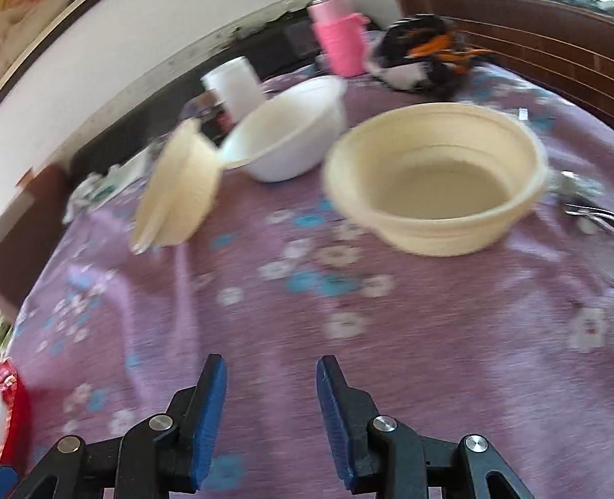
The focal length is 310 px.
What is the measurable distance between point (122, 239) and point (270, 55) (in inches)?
52.91

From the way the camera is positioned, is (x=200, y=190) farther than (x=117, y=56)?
No

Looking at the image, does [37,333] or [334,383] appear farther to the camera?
[37,333]

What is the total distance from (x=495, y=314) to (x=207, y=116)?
46.8cm

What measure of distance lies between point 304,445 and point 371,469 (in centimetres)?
8.3

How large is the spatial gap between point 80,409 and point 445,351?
0.939ft

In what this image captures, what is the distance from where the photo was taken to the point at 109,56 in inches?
50.13

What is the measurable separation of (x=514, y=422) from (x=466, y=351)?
4.5cm

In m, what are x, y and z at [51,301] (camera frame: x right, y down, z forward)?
(-0.404, 0.074, 0.372)

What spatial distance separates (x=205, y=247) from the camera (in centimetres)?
28.7

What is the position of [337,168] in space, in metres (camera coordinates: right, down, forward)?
(0.021, -0.055, 0.209)

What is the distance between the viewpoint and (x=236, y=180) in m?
0.359

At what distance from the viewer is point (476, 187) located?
20.9cm

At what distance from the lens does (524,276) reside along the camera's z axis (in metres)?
0.149

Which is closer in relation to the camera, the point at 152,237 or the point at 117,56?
the point at 152,237

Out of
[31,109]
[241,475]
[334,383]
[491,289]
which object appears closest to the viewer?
[334,383]

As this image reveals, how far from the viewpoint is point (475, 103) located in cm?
29.8

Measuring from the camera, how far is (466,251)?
0.168 meters

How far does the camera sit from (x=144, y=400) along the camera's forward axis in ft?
0.590

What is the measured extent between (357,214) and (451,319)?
0.246 feet

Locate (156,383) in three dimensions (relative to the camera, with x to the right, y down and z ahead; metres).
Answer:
(-0.101, 0.091, 0.181)

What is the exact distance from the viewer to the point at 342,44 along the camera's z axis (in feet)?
1.456

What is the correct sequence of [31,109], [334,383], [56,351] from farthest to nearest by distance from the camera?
1. [31,109]
2. [56,351]
3. [334,383]
